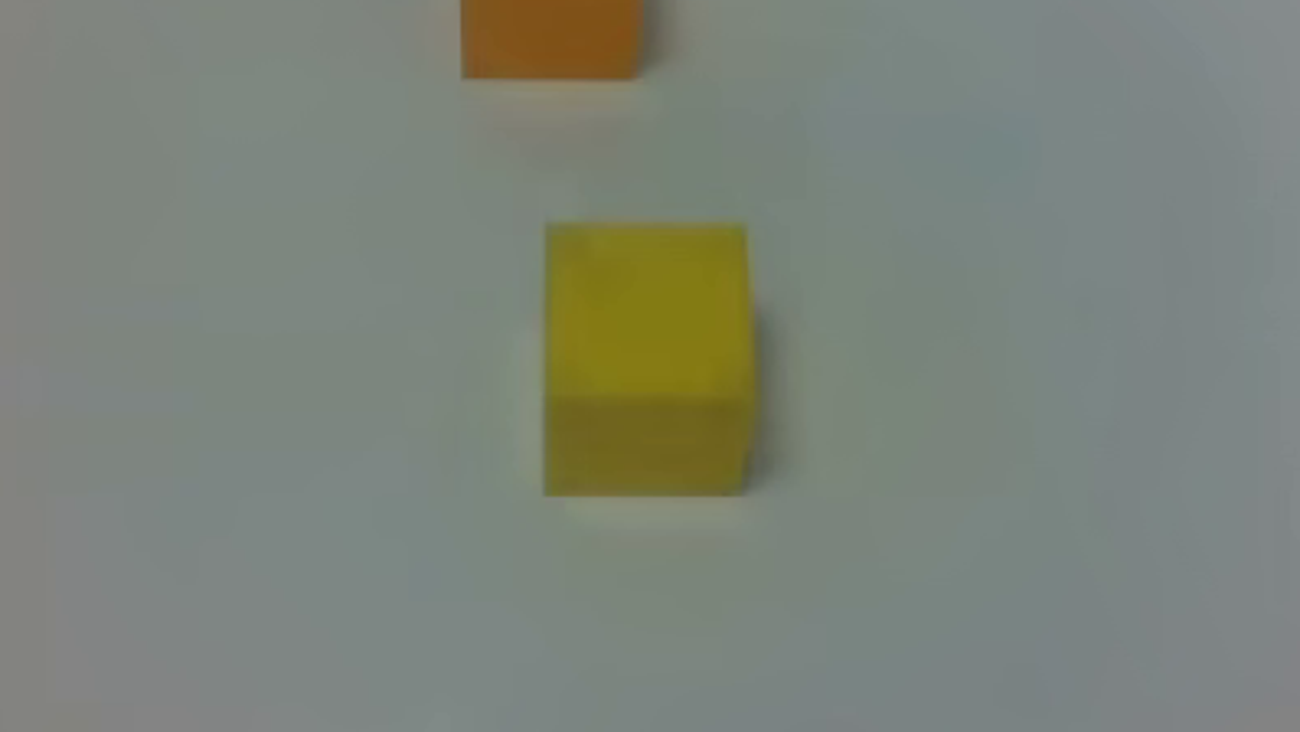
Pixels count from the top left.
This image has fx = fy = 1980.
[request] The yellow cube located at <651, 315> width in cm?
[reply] 4.0 centimetres
